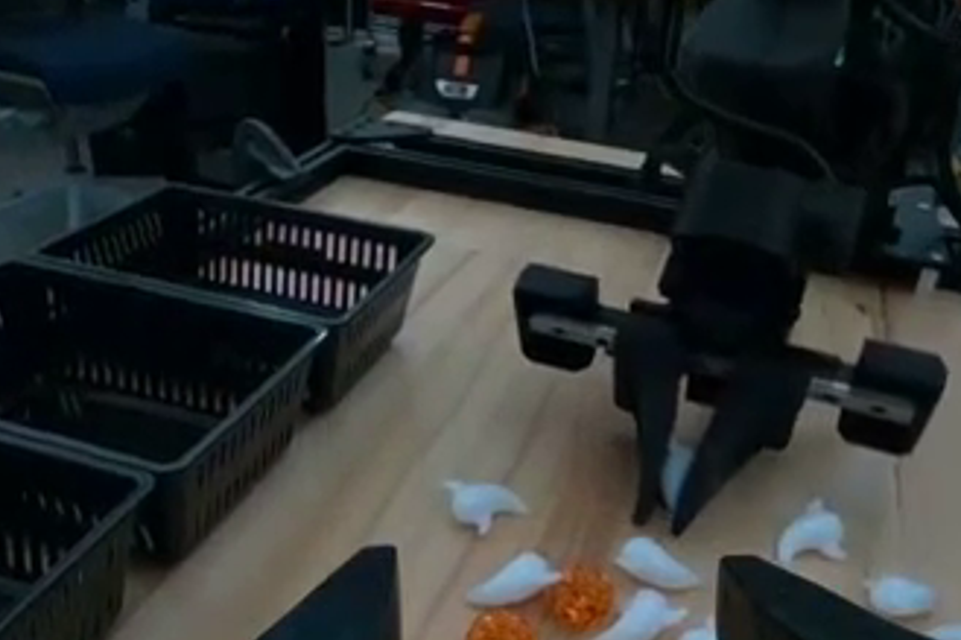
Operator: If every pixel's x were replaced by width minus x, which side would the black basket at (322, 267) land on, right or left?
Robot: Right.
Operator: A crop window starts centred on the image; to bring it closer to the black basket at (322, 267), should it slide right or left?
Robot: Left.
